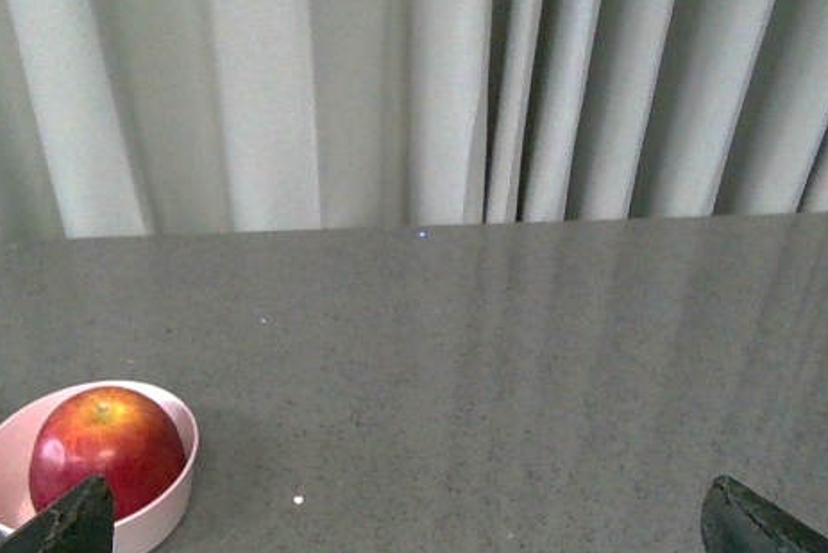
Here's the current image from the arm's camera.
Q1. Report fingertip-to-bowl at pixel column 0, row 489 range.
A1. 347 mm

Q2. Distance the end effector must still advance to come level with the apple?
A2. 209 mm

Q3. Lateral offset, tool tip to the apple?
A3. 130 mm to the left

